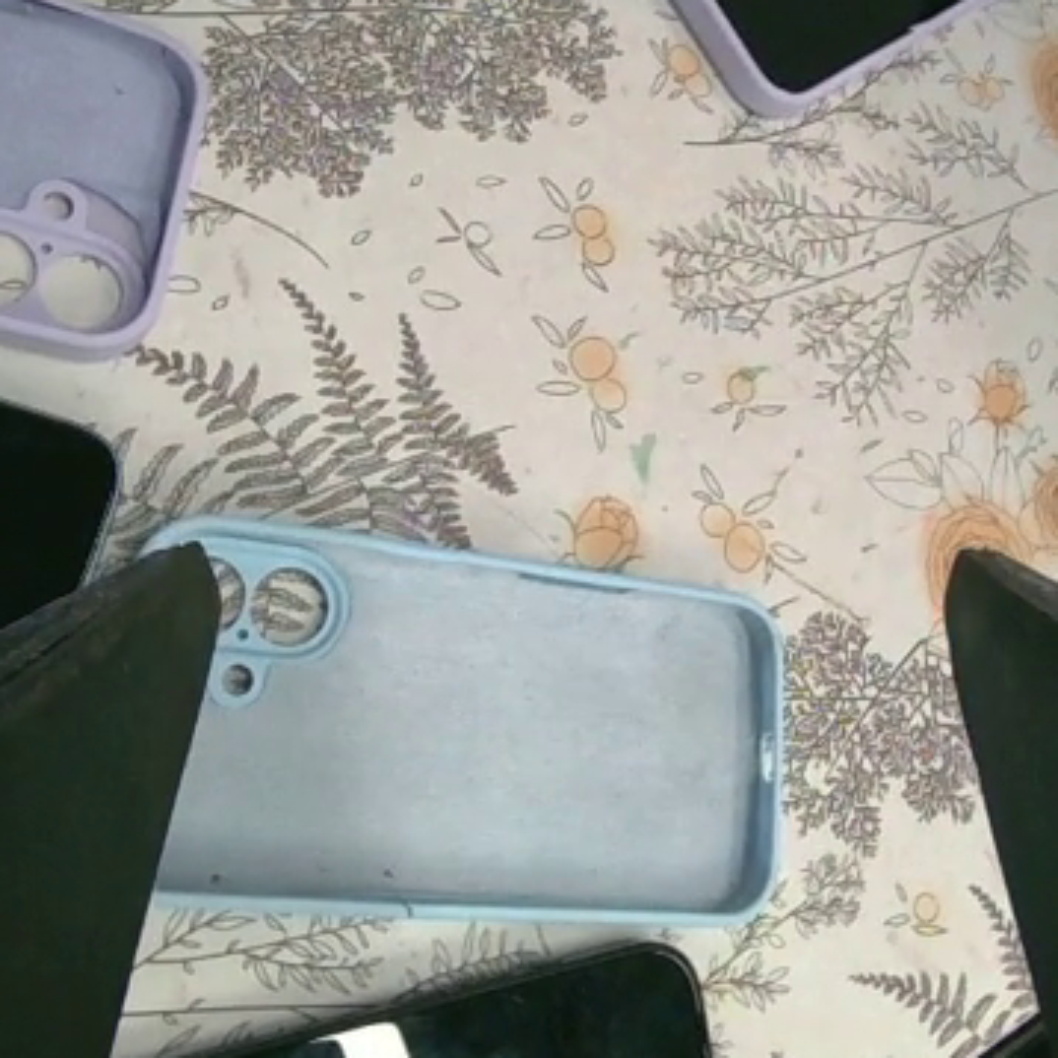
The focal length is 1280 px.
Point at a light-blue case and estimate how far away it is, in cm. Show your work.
Pixel: (489, 731)
Edge pixels: (455, 918), (468, 555)
Size in the image = sqrt((468 - 455)**2 + (918 - 555)**2) = 363 px
Real size ~ 7.7 cm
Depth = focal length * real size / size in the image = 1280 * 7.7 / 363 = 27.2 cm
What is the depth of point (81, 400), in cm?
26.2
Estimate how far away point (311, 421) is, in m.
0.28
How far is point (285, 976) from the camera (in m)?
0.25
